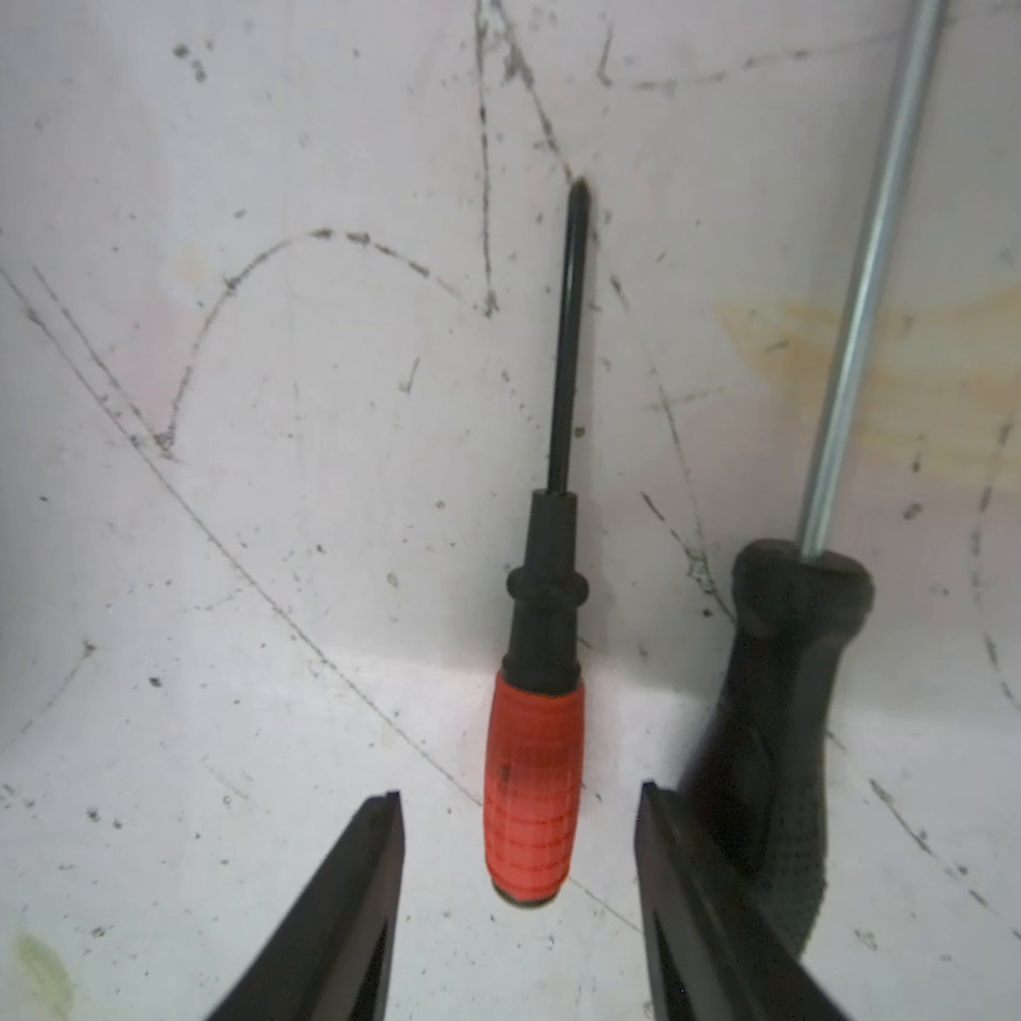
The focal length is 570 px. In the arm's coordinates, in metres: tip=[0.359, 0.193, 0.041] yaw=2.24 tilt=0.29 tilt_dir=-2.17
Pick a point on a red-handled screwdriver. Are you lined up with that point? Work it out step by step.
Red-handled screwdriver: at (536, 776)
Going straight down, the gripper lands at: (521, 791)
Gap right in the picture ≈ 0.002 m
Gap up in the picture ≈ 0.003 m
Picture right, in the arm's axes = (cos(yaw), sin(yaw)) = (cos(2.24), sin(2.24)) = (-0.620, 0.784)
Picture up, in the arm's axes = (-sin(yaw), cos(yaw)) = (-0.784, -0.620)
Move = gap right × picture right + gap up × picture up = 0.002 × (-0.620, 0.784) + 0.003 × (-0.784, -0.620) = (-0.004, 0.000) m
New position = tip + move = (0.359, 0.193) + (-0.004, 0.000) = (0.355, 0.193) m
Distance to move = √((-0.004)² + 0.000²) = 0.004 m
Lined up (within 0.02 m)? 0.004 < 0.02, so yes
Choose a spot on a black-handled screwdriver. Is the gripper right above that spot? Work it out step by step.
Black-handled screwdriver: at (778, 708)
Going straight down, the gripper lands at: (521, 791)
Gap right in the picture ≈ 0.042 m
Gap up in the picture ≈ 0.019 m
Picture right, in the arm's axes = (cos(yaw), sin(yaw)) = (cos(2.24), sin(2.24)) = (-0.620, 0.784)
Picture up, in the arm's axes = (-sin(yaw), cos(yaw)) = (-0.784, -0.620)
Move = gap right × picture right + gap up × picture up = 0.042 × (-0.620, 0.784) + 0.019 × (-0.784, -0.620) = (-0.041, 0.021) m
New position = tip + move = (0.359, 0.193) + (-0.041, 0.021) = (0.318, 0.214) m
Distance to move = √((-0.041)² + 0.021²) = 0.046 m
Lined up (within 0.02 m)? 0.046 ≥ 0.02, so no
